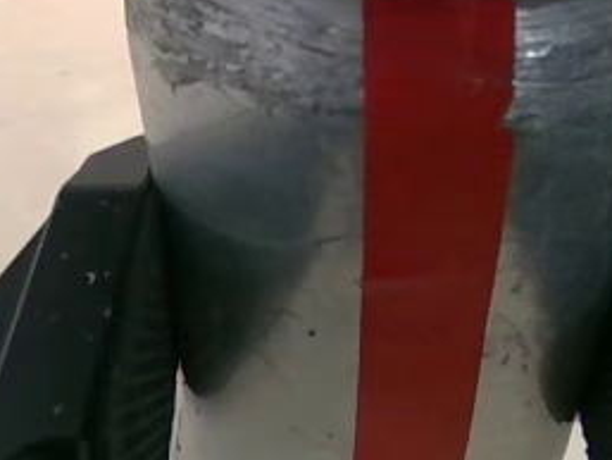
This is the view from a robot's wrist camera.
In this picture, how far from the camera is the point at (306, 153)? [centimeters] Leave out the unit. 6.2
How far off is the jar at pixel (410, 313) from whoever took this picture? [centimeters] Leave out the unit. 6.8
How far does the point at (234, 58) sit from the jar at pixel (410, 313)? [centimeters] Leave out the unit. 2.2
How far is the point at (141, 275) from where the picture was taken? [centimeters] Leave out the unit. 7.3
Compute the depth of the point at (234, 58) in camera coordinates. [centimeters] Leave out the unit. 6.2
How far away from the viewer does the point at (584, 194) sit? [centimeters] Leave out the unit. 6.5
